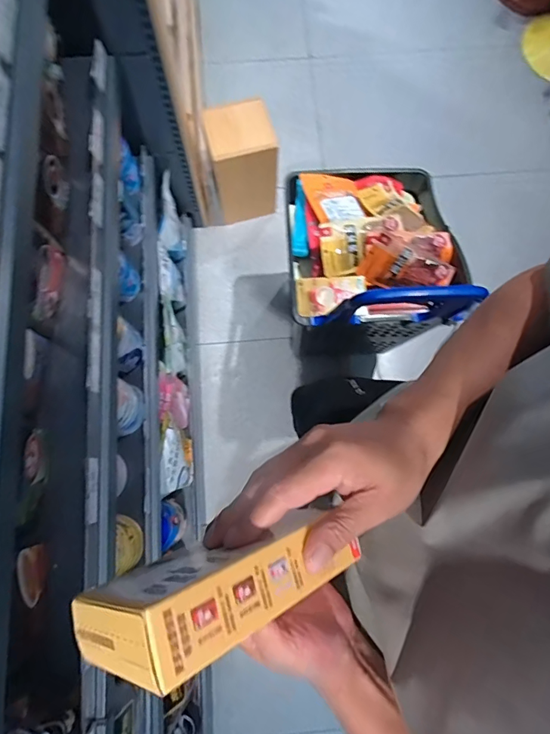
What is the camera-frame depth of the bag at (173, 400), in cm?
121.5
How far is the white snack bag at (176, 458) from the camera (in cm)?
117.1
